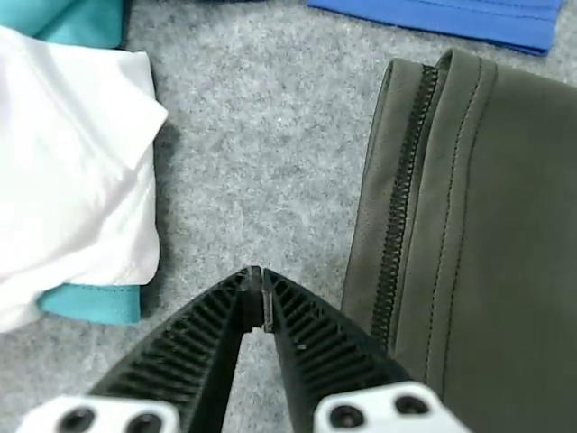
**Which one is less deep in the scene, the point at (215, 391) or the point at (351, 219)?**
the point at (215, 391)

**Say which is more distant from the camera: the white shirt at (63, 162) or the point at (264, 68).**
the point at (264, 68)

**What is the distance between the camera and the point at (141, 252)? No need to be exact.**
14 centimeters

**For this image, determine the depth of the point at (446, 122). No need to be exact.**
15 centimeters

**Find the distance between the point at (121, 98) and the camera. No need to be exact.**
15 centimeters

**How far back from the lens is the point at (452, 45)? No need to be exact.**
17 centimeters

